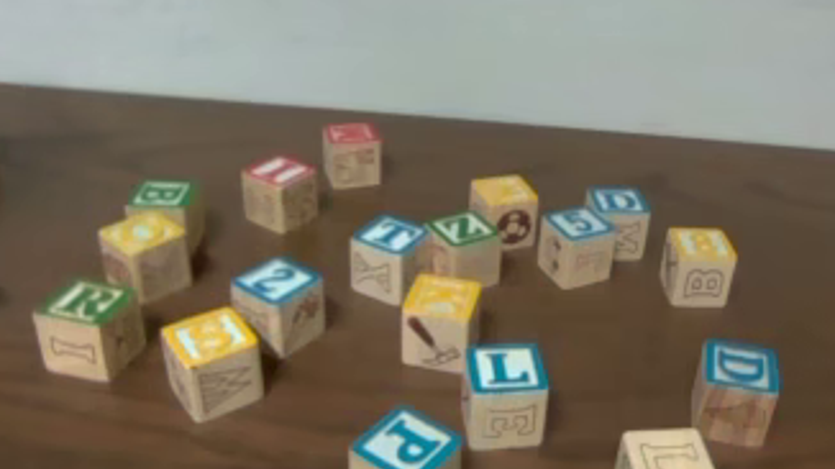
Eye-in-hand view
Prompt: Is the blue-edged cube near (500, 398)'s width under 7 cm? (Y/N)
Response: Y

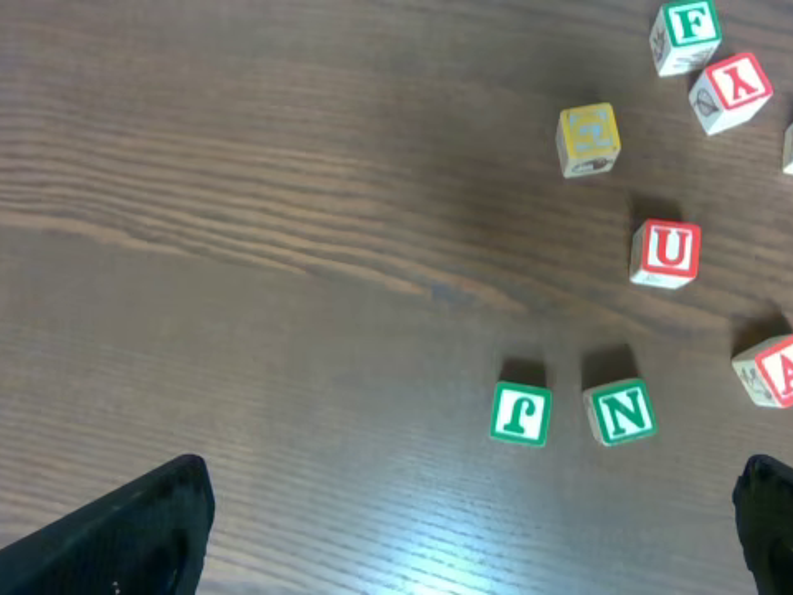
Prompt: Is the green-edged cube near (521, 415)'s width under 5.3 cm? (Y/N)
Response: Y

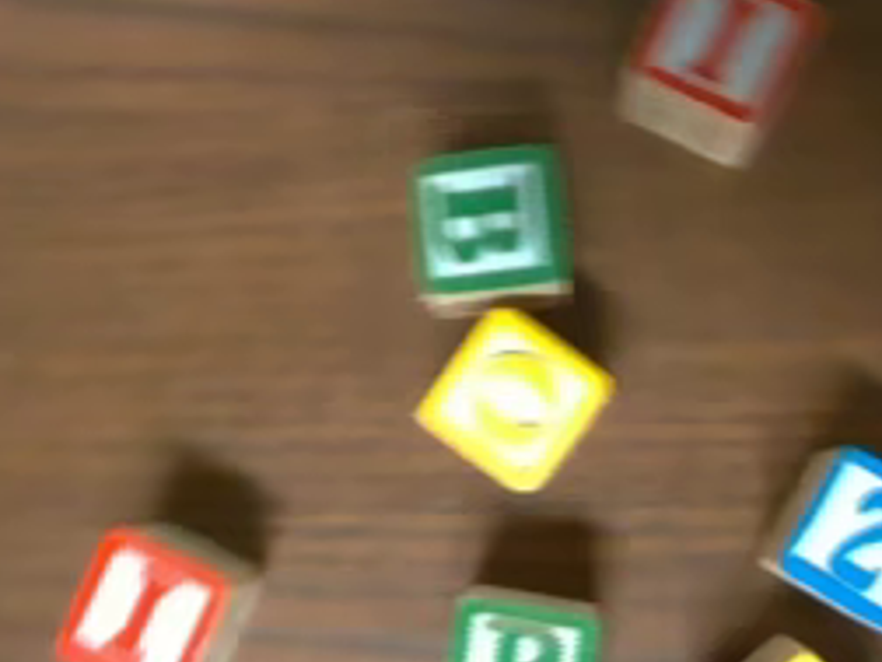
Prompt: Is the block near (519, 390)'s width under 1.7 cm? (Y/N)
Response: N

